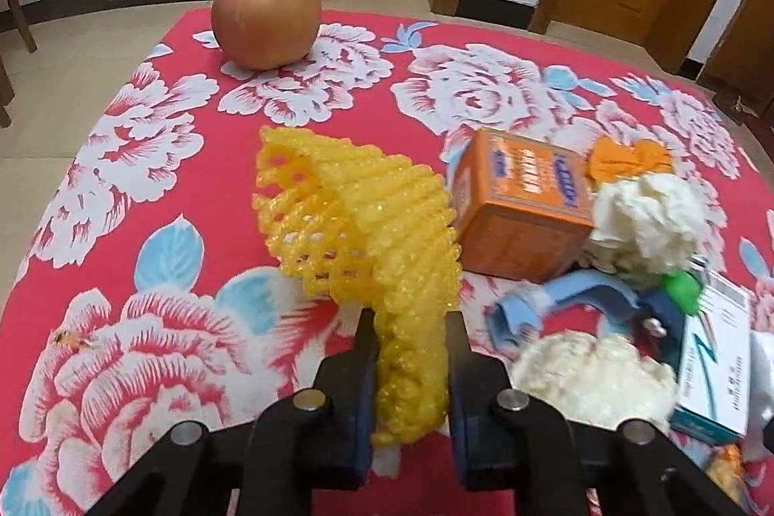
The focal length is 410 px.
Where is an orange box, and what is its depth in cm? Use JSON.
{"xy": [520, 193], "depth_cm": 14.7}
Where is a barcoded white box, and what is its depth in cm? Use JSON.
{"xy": [716, 346], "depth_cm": 14.8}
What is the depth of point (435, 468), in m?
0.121
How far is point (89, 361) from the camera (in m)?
0.112
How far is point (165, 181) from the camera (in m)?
0.173
